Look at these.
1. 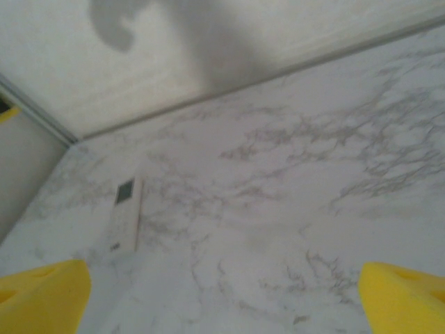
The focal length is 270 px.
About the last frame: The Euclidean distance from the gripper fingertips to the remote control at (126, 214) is 39 cm.
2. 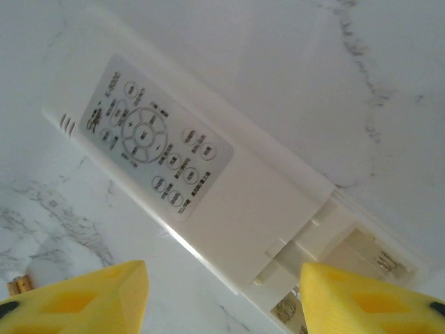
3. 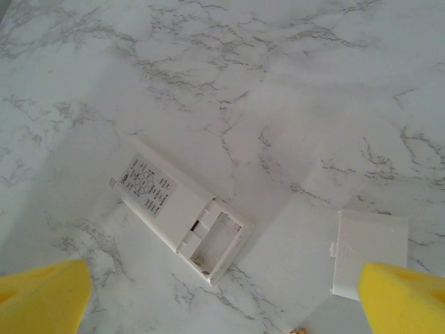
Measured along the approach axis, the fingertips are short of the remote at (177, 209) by 12 cm.
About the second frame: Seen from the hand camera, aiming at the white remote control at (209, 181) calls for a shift up.
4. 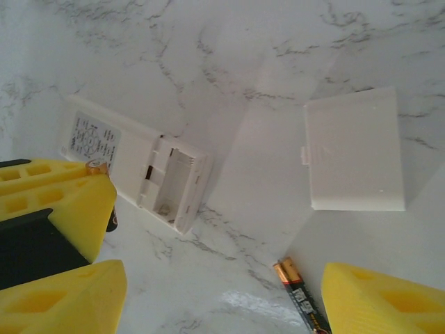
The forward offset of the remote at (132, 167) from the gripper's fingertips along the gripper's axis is 10 cm.
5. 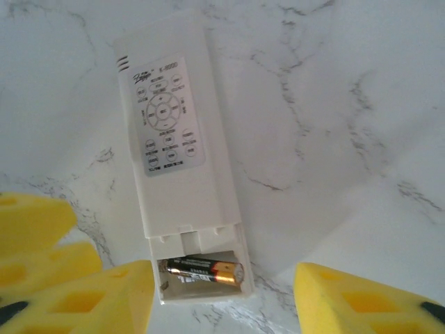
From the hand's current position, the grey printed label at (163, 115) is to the left.
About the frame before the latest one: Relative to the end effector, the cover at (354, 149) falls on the right.
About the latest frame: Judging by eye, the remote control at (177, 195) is 14 cm from the camera.
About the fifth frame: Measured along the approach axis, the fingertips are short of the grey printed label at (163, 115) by 7 cm.
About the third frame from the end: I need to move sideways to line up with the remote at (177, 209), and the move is 4 cm to the left.
